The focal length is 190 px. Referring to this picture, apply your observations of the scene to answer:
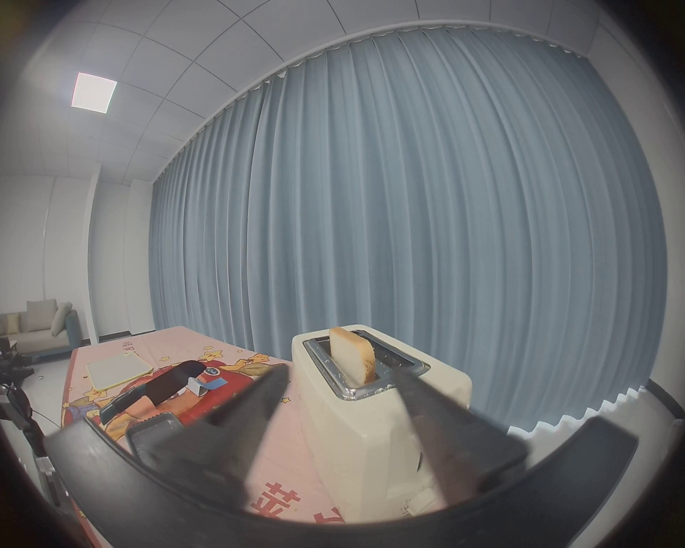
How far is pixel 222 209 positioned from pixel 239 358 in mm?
1297

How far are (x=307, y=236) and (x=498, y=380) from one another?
4.108ft

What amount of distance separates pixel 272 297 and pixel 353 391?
3.461ft

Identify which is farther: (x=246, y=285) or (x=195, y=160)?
(x=195, y=160)

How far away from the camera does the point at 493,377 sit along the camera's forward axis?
68.7cm

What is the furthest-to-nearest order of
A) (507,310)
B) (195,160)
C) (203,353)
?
(195,160), (507,310), (203,353)

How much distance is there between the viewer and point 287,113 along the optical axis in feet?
3.390

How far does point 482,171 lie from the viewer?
64.2cm

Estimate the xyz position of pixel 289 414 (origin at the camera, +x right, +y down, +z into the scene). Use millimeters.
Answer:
(-96, 254, 280)

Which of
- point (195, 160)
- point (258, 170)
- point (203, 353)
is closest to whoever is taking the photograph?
point (203, 353)

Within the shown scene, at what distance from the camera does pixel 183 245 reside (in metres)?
1.647

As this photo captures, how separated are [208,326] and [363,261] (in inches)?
63.92

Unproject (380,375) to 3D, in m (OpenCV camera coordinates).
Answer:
(0.034, 0.091, 0.151)

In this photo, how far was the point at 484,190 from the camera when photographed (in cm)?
65.0

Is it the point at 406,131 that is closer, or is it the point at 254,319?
the point at 406,131

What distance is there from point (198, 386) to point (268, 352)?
930mm

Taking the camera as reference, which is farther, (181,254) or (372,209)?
(181,254)

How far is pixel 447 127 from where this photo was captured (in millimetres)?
672

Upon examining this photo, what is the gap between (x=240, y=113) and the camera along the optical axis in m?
1.231

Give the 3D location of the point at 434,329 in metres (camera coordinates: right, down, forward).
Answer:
(0.427, 0.259, 0.789)

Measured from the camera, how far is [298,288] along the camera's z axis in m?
1.008

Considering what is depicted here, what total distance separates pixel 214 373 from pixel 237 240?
1.045m

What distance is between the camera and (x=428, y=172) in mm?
724
